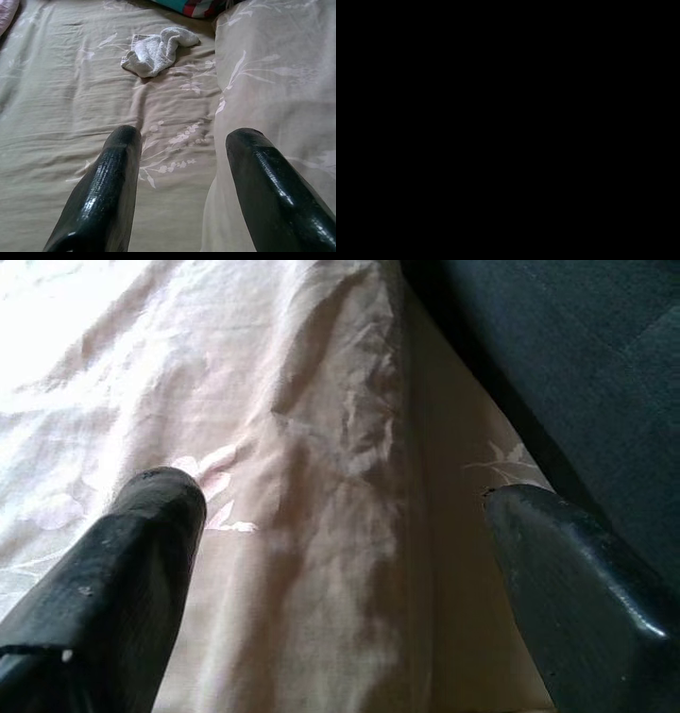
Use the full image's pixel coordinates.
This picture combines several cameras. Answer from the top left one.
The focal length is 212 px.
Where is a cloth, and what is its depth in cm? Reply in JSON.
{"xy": [157, 50], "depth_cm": 54.1}
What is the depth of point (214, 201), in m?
0.28
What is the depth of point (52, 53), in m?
0.60
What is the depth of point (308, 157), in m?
0.23
